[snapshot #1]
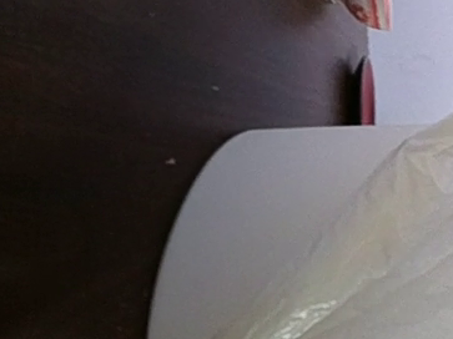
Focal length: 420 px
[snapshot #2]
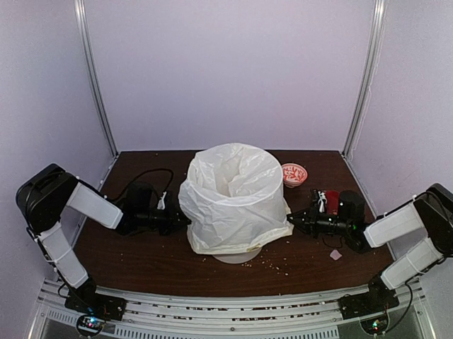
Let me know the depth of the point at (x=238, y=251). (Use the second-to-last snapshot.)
about 14.8 cm
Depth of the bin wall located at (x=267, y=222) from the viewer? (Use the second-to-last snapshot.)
about 15.1 cm
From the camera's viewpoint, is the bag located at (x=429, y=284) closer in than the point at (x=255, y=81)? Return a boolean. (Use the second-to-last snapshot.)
true
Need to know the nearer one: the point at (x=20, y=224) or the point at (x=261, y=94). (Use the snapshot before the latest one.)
the point at (x=20, y=224)
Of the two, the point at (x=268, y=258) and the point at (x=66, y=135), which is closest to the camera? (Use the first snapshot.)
the point at (x=66, y=135)
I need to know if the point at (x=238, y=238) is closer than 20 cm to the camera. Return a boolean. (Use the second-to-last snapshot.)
true
